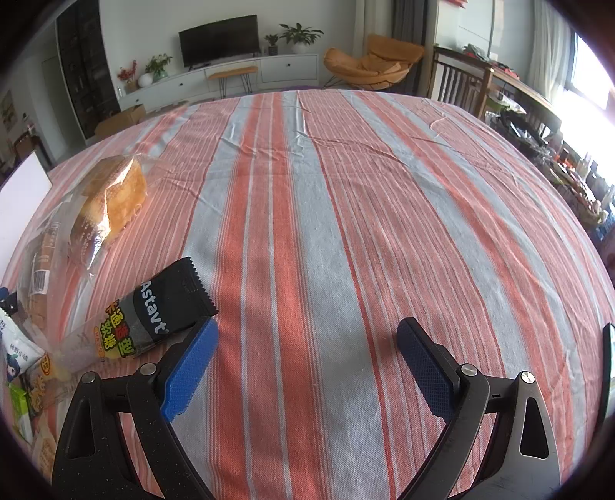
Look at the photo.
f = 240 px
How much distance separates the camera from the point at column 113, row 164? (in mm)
Around 146 millimetres.
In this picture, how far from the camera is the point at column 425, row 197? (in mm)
Estimated at 182 millimetres.
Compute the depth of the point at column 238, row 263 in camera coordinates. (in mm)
Roughly 144 millimetres from the viewpoint.
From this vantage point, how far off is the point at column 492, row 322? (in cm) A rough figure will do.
It's about 11 centimetres away.
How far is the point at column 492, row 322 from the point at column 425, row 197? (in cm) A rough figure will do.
I get 12 centimetres.
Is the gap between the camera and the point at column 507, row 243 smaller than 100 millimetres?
No.
